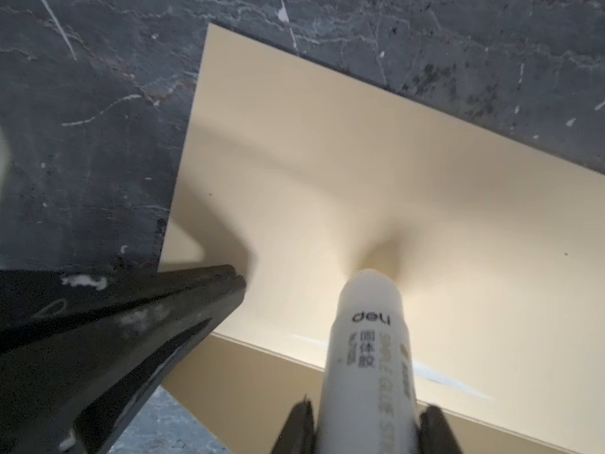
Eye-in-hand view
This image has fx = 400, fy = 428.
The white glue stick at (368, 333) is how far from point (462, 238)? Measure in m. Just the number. 0.060
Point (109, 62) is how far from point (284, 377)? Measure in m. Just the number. 0.131
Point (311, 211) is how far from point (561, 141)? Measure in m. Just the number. 0.096
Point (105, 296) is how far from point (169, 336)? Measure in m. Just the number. 0.022
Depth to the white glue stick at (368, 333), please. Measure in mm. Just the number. 110
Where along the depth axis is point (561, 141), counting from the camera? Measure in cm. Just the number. 12.8
